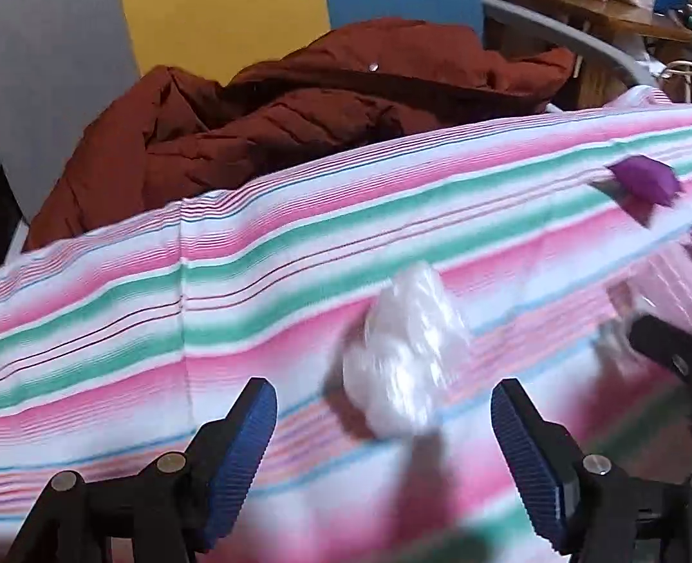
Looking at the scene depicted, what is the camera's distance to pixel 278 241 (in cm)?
22.8

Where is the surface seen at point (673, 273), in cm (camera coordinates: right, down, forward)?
(16.8, -0.4, 15.2)

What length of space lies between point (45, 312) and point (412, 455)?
9.79 inches

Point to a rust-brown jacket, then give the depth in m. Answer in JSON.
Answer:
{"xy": [326, 109], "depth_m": 0.361}

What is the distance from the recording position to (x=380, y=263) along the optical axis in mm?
207

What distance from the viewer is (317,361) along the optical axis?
0.175 metres

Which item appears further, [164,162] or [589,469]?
[164,162]

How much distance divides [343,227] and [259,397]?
0.137m

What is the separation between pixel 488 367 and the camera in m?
0.162

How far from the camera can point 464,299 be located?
18.7 cm

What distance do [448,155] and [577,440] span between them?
207 millimetres

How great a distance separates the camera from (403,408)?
13.5cm

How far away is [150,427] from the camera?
15.9cm

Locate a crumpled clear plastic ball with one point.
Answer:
(404,348)

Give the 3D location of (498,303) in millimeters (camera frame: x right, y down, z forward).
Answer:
(74, 11, 183)

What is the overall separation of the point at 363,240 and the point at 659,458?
0.622ft

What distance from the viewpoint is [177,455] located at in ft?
0.260

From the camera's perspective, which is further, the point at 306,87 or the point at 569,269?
the point at 306,87
